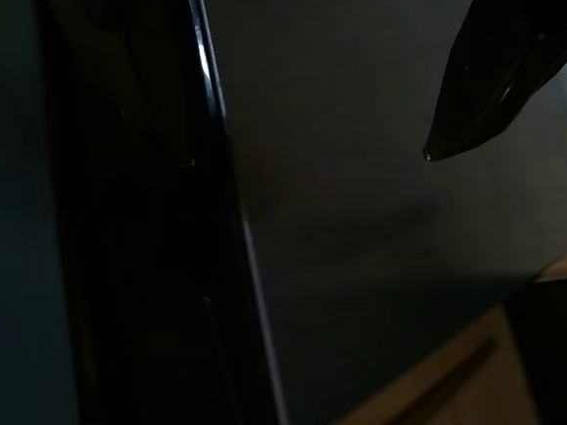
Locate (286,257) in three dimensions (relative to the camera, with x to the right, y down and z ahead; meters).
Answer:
(0.001, 0.012, 0.103)

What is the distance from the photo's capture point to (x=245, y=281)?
95mm

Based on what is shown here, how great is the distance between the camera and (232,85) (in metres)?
0.103

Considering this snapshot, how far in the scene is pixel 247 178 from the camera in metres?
0.100

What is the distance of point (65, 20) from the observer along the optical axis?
0.199 ft

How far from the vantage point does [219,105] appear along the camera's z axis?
0.097m

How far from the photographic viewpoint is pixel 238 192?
0.098 meters

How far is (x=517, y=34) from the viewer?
6.8 cm

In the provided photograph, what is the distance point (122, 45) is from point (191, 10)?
0.104 ft

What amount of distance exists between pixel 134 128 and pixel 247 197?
32mm

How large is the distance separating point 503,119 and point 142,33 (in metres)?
0.072

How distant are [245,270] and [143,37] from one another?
54mm

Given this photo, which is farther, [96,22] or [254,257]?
[254,257]

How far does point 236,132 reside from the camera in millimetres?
101

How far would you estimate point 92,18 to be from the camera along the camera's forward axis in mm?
60

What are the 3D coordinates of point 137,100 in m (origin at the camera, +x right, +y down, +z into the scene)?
(-0.028, -0.021, 0.073)

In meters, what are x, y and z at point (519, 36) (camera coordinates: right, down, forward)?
(0.040, -0.030, 0.068)

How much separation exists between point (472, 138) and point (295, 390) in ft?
0.237
